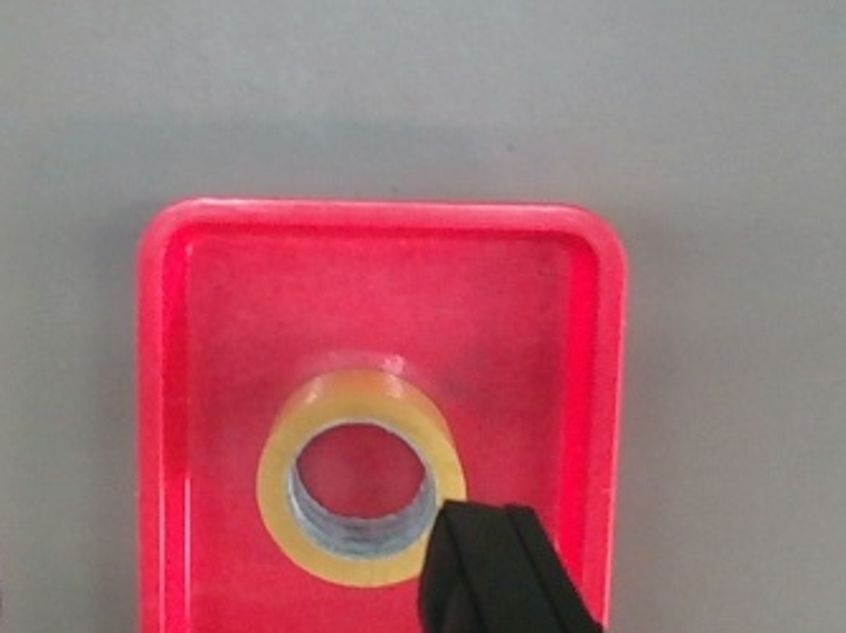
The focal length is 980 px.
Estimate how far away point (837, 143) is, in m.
0.532
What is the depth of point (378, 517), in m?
0.578
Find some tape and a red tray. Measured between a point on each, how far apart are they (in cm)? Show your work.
Tape: at (350, 550), depth ≈ 54.2 cm
Red tray: at (457, 327), depth ≈ 56.2 cm
Difference across the image ≈ 13.6 cm
Depth difference = 56.2 − 54.2 = 2.0 cm
Straight-line distance = √(difference across the image² + depth difference²) = √(13.6² + 2.0²) = 13.7 cm
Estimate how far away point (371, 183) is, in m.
0.558
